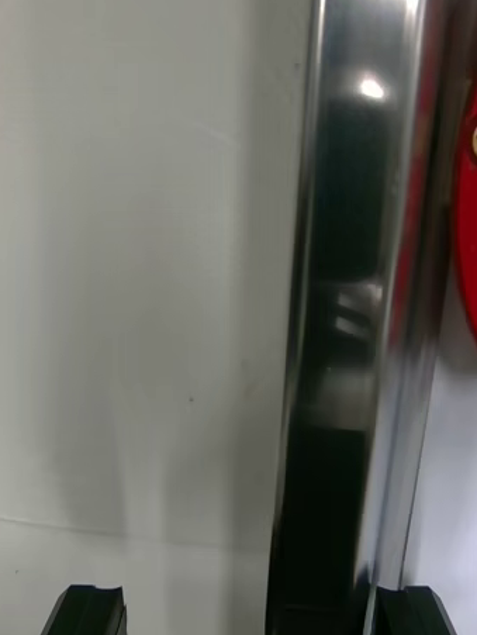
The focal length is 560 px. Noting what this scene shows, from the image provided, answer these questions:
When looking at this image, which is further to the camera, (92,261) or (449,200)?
(92,261)

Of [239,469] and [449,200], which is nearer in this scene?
[449,200]

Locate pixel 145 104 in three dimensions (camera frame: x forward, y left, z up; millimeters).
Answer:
(89, 15, 34)

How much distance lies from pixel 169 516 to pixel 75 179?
0.067m

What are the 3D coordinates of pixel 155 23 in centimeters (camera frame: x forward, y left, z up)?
(8.5, 1.3, 4.5)

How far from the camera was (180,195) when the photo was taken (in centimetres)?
9.2

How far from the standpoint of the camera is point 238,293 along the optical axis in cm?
9.5

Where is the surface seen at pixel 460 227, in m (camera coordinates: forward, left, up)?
(0.073, -0.029, 0.012)

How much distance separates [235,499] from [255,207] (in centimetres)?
5.6

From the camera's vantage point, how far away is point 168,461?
0.351 feet

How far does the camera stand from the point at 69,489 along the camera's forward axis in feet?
0.369

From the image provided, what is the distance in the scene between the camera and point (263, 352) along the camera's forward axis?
0.098 metres

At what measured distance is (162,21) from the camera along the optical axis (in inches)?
3.36

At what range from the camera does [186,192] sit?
9.2 cm

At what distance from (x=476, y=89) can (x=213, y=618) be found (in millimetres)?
111

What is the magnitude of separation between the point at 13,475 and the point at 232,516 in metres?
0.046

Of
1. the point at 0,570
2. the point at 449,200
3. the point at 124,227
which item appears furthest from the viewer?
the point at 0,570

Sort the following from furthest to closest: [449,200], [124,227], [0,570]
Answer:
[0,570] > [124,227] > [449,200]

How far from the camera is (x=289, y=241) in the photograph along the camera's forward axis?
0.091 meters

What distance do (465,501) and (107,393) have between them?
0.227 ft

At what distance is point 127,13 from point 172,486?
0.272ft

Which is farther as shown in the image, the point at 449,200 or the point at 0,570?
the point at 0,570

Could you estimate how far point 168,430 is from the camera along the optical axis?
105 millimetres
